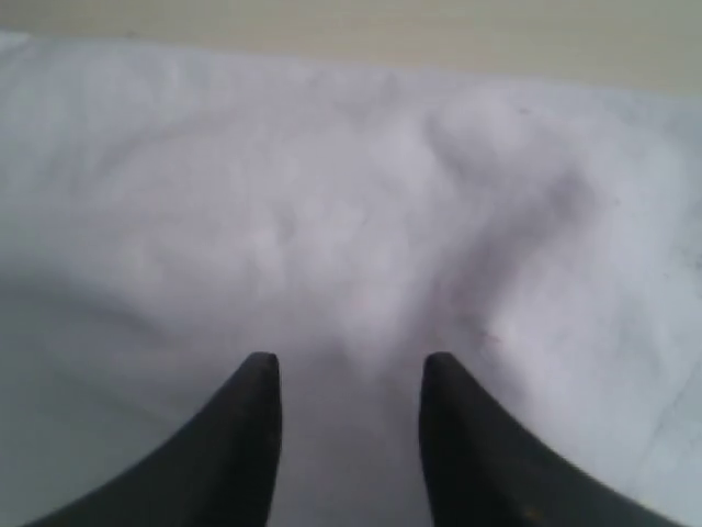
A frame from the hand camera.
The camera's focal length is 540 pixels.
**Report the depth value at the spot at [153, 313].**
In camera coordinates, the spot at [153, 313] has a depth of 19.1 centimetres.

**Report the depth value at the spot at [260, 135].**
In camera coordinates, the spot at [260, 135] has a depth of 19.7 centimetres.

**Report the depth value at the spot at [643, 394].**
In camera coordinates, the spot at [643, 394] has a depth of 14.0 centimetres.

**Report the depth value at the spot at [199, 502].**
In camera coordinates, the spot at [199, 502] has a depth of 6.5 centimetres.

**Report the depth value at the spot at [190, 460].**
In camera coordinates, the spot at [190, 460] has a depth of 7.5 centimetres.

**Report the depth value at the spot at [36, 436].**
In camera coordinates, the spot at [36, 436] has a depth of 19.9 centimetres.

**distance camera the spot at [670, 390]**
The image puts the spot at [670, 390] at a depth of 13.8 centimetres.

